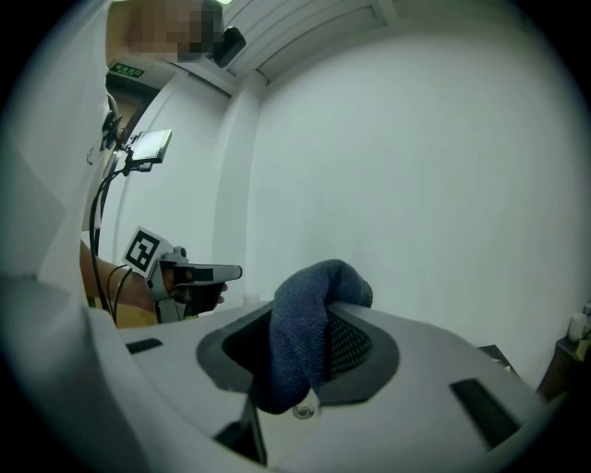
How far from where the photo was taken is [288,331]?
0.077m

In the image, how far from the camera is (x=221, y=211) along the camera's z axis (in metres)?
0.690

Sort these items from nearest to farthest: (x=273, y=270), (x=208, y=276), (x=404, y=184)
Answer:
1. (x=208, y=276)
2. (x=404, y=184)
3. (x=273, y=270)

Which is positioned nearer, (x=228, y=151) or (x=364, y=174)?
(x=364, y=174)

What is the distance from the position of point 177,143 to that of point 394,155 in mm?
1298

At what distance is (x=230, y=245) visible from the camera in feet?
2.341

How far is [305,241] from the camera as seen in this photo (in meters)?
0.548

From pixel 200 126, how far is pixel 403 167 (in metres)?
1.398

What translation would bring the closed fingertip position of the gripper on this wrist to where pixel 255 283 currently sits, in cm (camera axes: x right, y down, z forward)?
(-21.1, 21.1, 60.1)

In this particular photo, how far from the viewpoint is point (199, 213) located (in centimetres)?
78.7

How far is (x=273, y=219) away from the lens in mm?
671

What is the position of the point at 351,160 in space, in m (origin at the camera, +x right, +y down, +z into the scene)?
(0.202, -0.270, 0.459)

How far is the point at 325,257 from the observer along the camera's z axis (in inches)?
19.20

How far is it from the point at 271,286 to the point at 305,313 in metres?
0.605

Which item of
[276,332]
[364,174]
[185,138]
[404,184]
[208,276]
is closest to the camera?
[276,332]

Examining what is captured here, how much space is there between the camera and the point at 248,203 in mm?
819

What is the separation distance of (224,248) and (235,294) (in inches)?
10.31

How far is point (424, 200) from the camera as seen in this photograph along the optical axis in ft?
1.015

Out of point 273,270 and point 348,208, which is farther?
point 273,270

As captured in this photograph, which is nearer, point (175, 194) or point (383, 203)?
point (383, 203)

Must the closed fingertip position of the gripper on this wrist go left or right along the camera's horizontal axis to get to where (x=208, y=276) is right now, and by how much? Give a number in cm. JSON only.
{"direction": "left", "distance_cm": 13.1}

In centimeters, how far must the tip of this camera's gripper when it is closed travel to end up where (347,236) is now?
38.7

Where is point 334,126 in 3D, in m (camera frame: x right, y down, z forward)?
(0.168, -0.471, 0.512)

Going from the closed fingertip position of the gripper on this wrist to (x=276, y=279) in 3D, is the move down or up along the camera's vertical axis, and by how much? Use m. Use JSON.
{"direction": "down", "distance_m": 0.157}

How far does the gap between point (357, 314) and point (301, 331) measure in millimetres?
36

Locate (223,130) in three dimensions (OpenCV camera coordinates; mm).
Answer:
(-542, -763, 826)

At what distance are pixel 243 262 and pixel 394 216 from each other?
0.746 m
